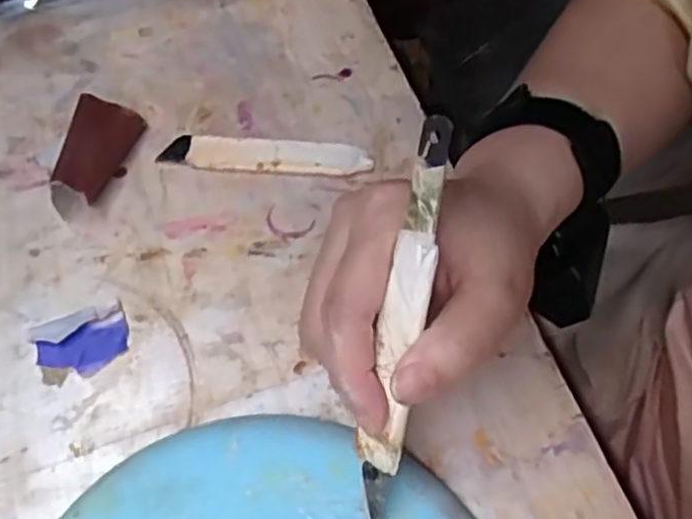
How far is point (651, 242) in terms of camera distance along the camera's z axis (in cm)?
50.1

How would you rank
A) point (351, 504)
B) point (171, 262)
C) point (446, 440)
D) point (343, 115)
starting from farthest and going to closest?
point (343, 115)
point (171, 262)
point (446, 440)
point (351, 504)

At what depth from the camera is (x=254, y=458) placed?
263 mm

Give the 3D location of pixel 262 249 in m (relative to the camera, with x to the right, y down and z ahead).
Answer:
(-0.038, -0.004, 0.327)

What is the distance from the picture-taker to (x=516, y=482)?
271 millimetres

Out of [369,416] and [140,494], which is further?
[140,494]

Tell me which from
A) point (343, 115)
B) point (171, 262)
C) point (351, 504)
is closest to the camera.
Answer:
point (351, 504)

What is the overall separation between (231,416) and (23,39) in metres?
0.260

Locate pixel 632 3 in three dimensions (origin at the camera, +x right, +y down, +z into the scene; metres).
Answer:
(0.139, -0.124, 0.351)

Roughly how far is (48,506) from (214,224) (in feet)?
0.460

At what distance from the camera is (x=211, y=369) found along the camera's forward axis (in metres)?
0.297

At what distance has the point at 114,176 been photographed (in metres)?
0.350

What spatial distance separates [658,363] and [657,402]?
27 millimetres

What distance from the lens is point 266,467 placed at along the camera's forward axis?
10.27 inches

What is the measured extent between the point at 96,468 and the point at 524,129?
226 mm

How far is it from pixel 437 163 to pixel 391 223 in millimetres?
26

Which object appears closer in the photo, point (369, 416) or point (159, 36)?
point (369, 416)

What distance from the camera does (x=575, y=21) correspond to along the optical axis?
35.9 centimetres

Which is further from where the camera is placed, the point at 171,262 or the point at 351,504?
the point at 171,262

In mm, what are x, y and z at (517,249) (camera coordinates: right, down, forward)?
(59, -3, 249)

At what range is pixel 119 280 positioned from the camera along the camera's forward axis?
1.053 ft

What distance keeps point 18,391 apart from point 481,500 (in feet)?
0.637

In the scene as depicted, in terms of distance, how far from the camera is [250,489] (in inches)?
10.09
